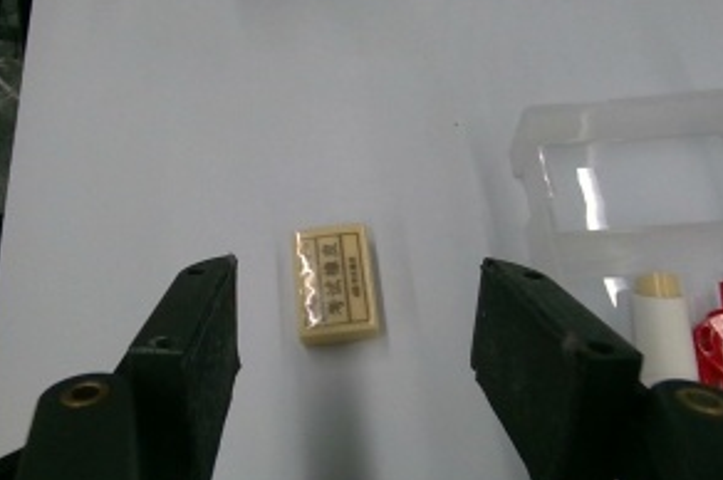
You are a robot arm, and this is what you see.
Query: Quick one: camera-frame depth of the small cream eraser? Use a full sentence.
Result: From the look of it, the small cream eraser is 15.4 centimeters from the camera.
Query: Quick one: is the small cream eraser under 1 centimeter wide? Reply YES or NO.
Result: NO.
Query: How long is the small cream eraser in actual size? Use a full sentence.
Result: A ruler laid along the small cream eraser would read about 3.4 centimeters.
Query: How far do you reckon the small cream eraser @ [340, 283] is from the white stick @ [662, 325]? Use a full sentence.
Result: The distance of the small cream eraser from the white stick is about 8.6 centimeters.
